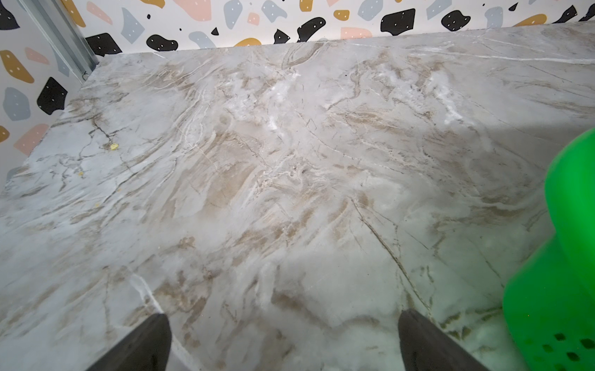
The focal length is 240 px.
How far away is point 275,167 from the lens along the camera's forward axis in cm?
22.4

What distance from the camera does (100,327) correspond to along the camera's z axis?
0.469ft

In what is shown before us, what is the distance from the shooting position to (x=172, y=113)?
271 millimetres

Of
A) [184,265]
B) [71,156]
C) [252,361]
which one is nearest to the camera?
[252,361]

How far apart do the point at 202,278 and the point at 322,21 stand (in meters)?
0.40

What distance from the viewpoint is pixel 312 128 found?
257 millimetres

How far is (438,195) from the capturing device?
20.9 cm

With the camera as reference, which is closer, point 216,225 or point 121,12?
point 216,225

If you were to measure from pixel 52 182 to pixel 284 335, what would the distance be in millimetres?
251

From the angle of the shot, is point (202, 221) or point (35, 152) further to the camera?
point (35, 152)

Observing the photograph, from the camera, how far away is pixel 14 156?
0.25 m

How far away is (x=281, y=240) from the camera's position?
0.18m

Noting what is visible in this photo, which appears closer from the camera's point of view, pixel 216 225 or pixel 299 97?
pixel 216 225

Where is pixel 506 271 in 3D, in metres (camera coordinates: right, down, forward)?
(0.145, 0.056, 0.172)

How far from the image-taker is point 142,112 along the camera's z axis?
27.2cm

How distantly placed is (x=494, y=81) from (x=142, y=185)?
42.0 cm

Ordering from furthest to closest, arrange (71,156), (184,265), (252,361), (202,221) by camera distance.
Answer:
1. (71,156)
2. (202,221)
3. (184,265)
4. (252,361)

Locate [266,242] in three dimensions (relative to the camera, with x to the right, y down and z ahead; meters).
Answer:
(-0.024, 0.041, 0.180)

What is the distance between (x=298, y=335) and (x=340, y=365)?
28mm

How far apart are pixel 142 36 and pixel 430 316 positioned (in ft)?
1.58

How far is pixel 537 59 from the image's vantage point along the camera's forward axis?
34.7 centimetres

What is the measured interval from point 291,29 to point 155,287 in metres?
0.39

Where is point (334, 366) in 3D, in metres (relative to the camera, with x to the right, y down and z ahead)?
(0.021, 0.098, 0.136)
